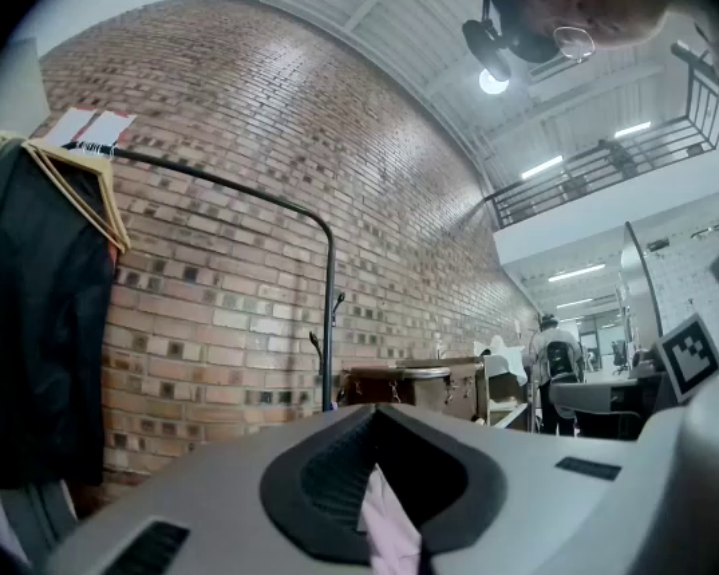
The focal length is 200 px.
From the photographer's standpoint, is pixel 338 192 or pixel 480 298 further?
pixel 480 298

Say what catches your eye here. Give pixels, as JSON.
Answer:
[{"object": "bag", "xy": [391, 546]}]

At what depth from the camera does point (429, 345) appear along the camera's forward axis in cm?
120.4

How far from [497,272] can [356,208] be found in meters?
2.71

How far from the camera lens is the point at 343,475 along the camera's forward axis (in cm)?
6.9

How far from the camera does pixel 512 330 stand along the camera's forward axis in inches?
104.22

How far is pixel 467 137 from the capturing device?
12.722 feet

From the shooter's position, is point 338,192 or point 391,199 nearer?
point 338,192

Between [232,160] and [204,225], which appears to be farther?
[232,160]

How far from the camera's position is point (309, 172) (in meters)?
0.99

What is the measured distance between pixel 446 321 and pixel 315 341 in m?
1.17

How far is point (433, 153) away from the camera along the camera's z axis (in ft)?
7.72

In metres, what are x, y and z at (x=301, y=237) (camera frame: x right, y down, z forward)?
(-0.251, -0.217, 0.868)

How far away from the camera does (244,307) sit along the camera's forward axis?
25.76 inches

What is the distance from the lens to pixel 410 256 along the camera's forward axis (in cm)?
132.8

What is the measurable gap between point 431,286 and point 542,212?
3.35m

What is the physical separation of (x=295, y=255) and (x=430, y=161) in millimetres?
2233

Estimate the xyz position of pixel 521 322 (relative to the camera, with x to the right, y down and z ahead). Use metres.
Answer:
(3.205, 0.648, 3.252)
